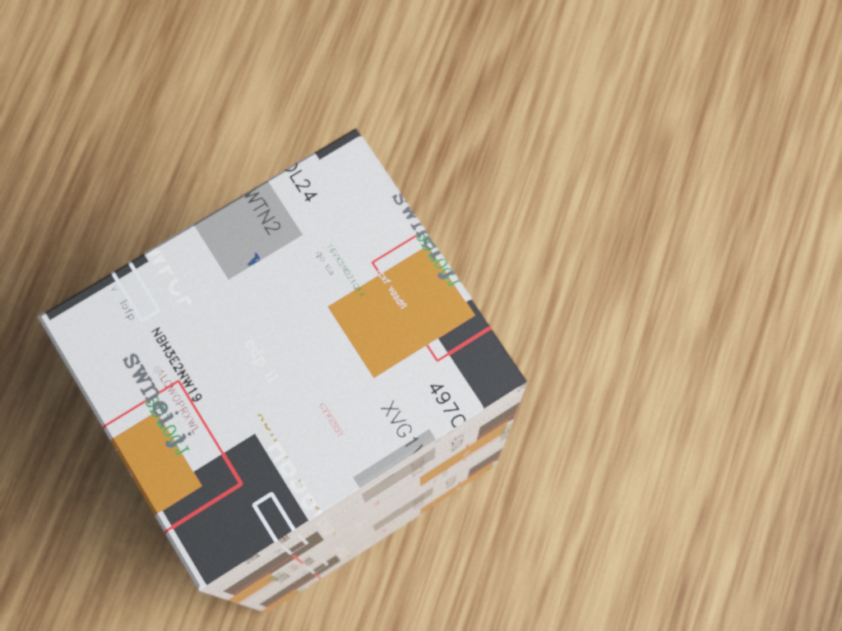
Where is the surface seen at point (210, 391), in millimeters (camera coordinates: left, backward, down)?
(44, -282, 16)

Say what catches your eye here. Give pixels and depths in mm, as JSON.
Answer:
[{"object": "box", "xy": [292, 376], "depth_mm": 283}]

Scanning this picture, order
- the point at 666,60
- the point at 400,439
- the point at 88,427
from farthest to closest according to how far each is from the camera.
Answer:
the point at 666,60
the point at 88,427
the point at 400,439

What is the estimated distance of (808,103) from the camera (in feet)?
1.423

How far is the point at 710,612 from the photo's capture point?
393mm

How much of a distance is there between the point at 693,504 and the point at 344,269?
16.4 centimetres

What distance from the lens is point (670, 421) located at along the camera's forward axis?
16.05 inches

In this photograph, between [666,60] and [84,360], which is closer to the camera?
[84,360]

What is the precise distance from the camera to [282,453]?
27.9 cm

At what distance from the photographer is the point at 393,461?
27.8 cm

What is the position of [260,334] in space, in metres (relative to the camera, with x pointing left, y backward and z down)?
(0.034, -0.285, 0.004)

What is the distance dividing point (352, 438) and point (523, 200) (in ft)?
0.543

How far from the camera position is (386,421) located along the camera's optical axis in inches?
11.03

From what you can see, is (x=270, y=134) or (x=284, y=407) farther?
(x=270, y=134)

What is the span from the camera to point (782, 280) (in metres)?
0.419

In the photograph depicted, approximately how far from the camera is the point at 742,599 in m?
0.394

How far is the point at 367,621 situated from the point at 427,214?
5.00 inches

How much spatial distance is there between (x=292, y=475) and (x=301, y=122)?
0.182m
